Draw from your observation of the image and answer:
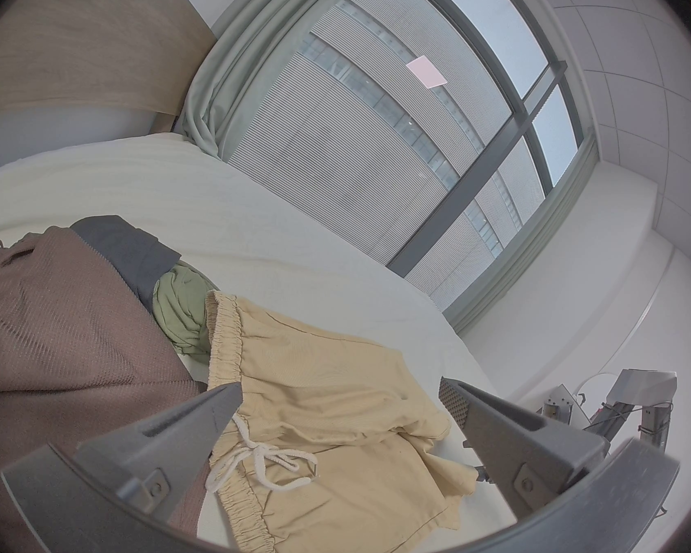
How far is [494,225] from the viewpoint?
152.0 centimetres

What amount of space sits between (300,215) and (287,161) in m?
0.341

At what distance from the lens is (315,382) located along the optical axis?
208mm

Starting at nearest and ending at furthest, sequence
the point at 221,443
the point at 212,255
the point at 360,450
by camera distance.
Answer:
the point at 221,443 < the point at 360,450 < the point at 212,255

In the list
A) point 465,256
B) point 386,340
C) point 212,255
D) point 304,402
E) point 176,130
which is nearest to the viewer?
point 304,402

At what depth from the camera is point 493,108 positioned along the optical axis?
1075mm

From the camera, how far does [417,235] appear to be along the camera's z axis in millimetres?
1477

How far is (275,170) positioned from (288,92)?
16.27 inches

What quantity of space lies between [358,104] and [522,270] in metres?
1.955

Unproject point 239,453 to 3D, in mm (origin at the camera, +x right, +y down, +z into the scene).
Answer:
(-86, 146, 130)

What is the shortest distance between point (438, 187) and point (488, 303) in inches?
45.67

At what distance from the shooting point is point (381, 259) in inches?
60.71

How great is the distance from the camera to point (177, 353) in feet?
0.598

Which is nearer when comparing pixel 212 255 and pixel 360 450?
pixel 360 450

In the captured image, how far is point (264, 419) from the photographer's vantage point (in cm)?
16.0

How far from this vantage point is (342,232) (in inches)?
52.84

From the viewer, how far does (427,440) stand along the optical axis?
0.281 meters

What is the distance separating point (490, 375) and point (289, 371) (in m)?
2.170

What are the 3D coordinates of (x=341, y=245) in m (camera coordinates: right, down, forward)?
(-0.022, -0.153, 1.034)

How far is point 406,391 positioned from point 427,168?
132.0 cm

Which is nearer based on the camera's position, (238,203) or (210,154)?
(238,203)

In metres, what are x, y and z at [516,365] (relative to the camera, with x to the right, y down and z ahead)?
(1.539, 0.788, 1.511)

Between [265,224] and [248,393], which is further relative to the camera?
[265,224]
